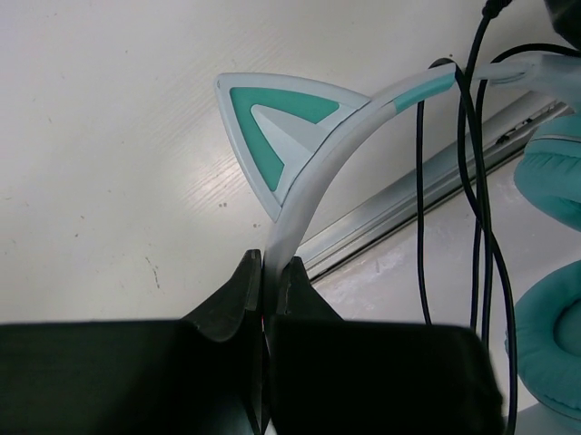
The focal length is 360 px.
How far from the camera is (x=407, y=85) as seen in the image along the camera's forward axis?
0.384 feet

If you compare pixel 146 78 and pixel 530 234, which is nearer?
pixel 530 234

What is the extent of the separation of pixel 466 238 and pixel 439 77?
0.875 ft

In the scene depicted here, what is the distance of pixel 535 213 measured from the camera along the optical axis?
32.7 centimetres

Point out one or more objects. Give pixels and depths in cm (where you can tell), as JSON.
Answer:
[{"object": "thin black cable", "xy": [420, 199]}, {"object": "pale headband", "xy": [313, 181], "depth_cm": 12.0}]

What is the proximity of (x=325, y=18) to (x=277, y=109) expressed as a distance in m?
0.246

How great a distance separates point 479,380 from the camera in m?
0.031

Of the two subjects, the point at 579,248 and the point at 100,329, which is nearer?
the point at 100,329

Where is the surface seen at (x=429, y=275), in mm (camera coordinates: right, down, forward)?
(141, 55, 360)

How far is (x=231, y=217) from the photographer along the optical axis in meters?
0.383

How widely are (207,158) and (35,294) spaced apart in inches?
11.84

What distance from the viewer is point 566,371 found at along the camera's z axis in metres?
0.147

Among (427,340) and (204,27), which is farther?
(204,27)

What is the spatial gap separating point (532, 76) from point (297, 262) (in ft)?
0.356

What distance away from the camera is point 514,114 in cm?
31.5

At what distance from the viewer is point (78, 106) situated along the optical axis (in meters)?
0.375

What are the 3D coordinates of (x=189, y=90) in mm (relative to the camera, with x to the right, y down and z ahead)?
(-100, -130, 352)

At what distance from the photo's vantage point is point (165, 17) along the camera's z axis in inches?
13.26
